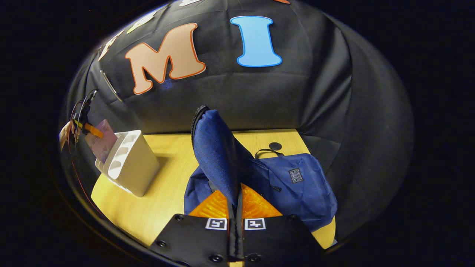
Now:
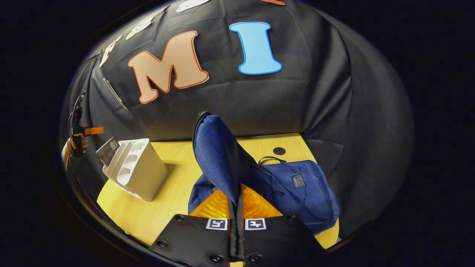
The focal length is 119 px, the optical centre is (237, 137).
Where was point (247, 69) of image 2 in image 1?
[245, 62]
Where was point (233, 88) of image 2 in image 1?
[230, 80]
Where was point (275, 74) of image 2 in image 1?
[275, 67]
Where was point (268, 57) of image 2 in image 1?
[268, 50]
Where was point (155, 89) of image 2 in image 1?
[150, 80]
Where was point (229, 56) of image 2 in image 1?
[228, 48]
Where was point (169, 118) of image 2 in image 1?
[163, 110]
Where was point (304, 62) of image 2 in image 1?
[305, 57]
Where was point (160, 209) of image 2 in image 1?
[152, 204]
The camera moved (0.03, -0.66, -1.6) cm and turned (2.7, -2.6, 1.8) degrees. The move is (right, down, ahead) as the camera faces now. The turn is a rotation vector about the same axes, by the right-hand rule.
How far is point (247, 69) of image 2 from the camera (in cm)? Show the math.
In image 1: (245, 62)
Lens distortion: too large to triangulate
Depth ≈ 37.1 cm
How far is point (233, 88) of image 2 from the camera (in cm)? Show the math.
In image 1: (230, 80)
Lens distortion: too large to triangulate
Depth ≈ 42.3 cm
